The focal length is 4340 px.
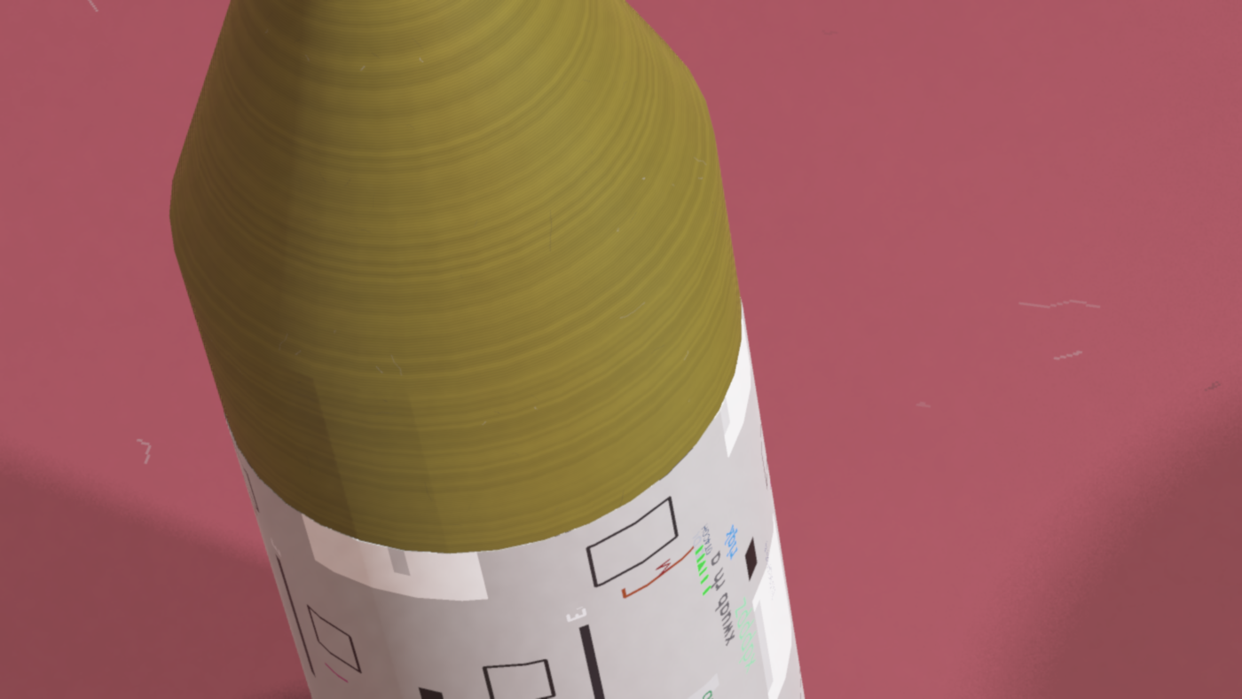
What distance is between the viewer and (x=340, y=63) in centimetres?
55.3

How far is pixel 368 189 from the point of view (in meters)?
0.561

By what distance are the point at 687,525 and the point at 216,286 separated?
7.9cm

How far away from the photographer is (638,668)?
630 millimetres

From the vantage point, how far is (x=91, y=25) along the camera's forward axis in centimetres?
88.9

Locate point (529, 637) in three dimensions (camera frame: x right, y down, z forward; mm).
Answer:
(-13, 41, 616)

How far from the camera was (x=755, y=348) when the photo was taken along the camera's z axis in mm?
813

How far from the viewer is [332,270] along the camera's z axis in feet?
1.863

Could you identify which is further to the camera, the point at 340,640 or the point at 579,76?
the point at 340,640

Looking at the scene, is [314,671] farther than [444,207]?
Yes

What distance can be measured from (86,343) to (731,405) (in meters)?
0.249

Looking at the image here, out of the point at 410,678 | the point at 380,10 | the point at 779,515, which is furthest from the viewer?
the point at 779,515

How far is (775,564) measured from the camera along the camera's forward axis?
657 millimetres

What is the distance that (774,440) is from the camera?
79.9cm

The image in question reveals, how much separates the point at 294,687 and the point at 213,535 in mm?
39

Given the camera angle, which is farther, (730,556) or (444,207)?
(730,556)

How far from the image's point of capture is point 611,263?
0.573 m

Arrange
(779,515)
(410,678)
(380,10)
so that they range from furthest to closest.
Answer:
(779,515), (410,678), (380,10)

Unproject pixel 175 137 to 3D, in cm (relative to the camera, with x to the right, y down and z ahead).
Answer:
(-8.9, -4.2, 86.6)

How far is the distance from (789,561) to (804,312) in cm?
5.8

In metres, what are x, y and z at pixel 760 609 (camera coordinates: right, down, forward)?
(0.021, 0.039, 0.651)

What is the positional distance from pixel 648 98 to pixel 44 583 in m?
0.257

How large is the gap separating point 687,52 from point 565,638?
266mm
